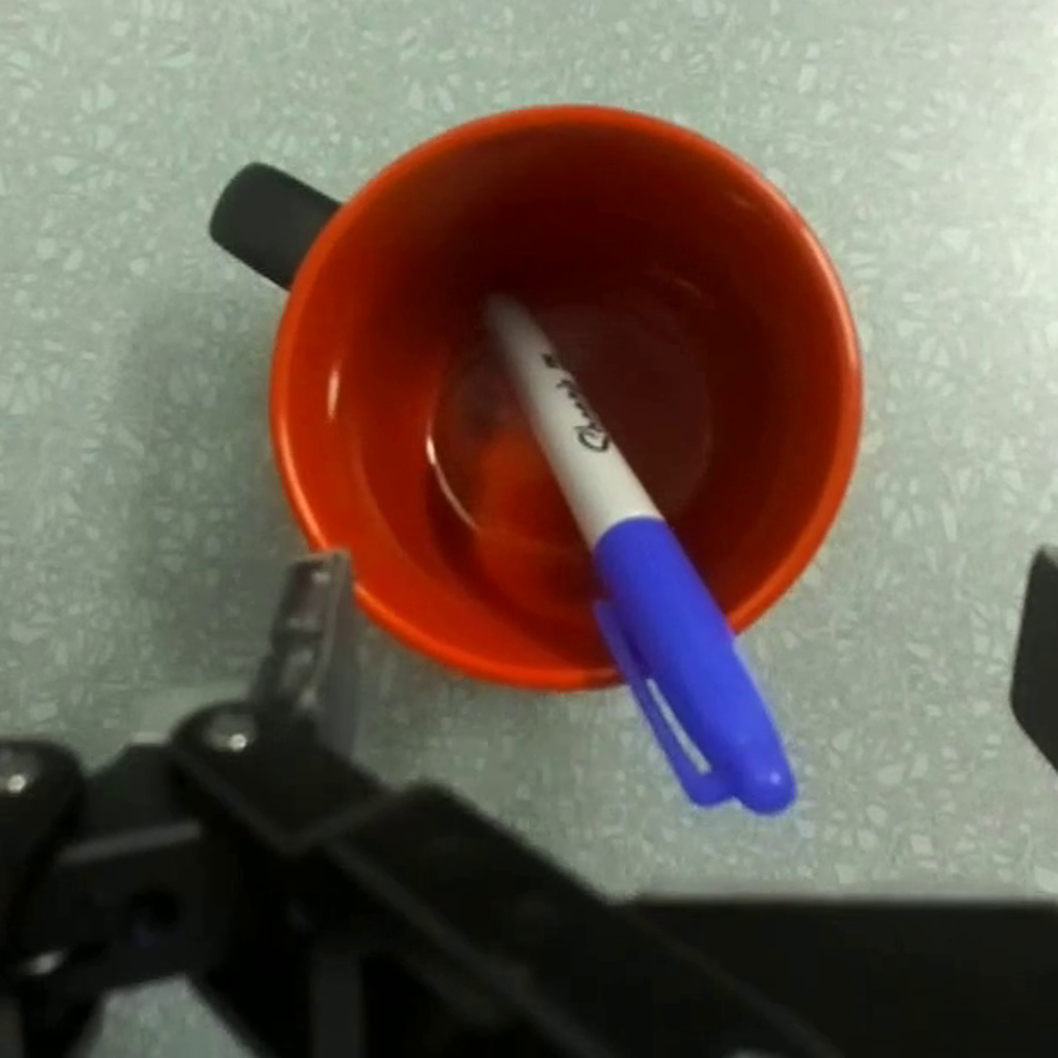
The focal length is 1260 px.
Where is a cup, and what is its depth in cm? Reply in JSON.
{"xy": [565, 205], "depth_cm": 22.2}
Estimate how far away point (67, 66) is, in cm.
29.4
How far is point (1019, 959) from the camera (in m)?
0.090
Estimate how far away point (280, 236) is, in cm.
21.3
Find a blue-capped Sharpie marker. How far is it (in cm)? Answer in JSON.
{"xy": [665, 631], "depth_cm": 16.8}
